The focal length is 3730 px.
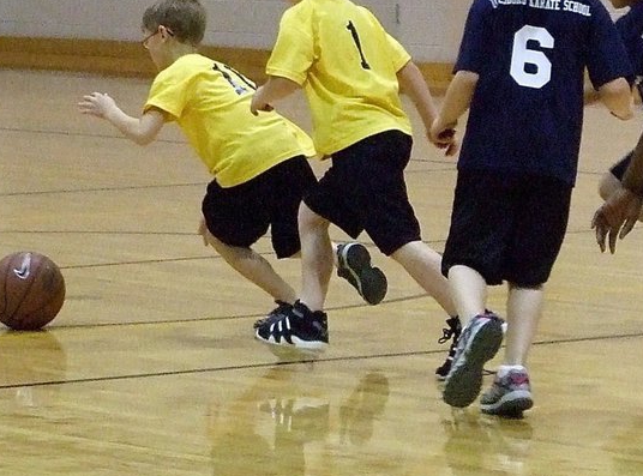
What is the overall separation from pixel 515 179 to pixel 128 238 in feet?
22.8

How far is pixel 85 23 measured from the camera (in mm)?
38418

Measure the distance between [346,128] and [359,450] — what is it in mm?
2573

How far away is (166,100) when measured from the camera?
497 inches

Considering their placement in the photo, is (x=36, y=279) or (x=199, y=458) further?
(x=36, y=279)

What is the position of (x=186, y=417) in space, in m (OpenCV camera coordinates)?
(-0.37, 0.49, 10.13)

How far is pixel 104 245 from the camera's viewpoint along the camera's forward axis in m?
16.6

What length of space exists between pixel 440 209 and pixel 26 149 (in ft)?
21.1

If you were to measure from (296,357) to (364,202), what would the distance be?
57 centimetres

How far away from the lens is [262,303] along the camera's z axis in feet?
45.4

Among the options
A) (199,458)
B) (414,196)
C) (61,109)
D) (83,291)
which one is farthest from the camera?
(61,109)

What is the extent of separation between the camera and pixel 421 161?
2342 cm

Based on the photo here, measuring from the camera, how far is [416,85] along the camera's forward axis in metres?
12.0

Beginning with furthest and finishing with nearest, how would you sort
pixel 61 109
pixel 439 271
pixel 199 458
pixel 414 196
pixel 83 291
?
1. pixel 61 109
2. pixel 414 196
3. pixel 83 291
4. pixel 439 271
5. pixel 199 458

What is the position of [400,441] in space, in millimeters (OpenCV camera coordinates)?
(203, 526, 9613)

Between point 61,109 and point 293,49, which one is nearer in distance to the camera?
point 293,49

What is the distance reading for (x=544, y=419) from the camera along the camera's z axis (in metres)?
10.2

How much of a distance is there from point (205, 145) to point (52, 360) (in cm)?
149

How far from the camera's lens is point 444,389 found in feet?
33.0

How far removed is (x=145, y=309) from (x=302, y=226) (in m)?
1.24

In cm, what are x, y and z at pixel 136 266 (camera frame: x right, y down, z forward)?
(-76, 12, 1534)

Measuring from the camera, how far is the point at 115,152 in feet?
80.6

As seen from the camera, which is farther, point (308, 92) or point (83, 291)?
point (83, 291)
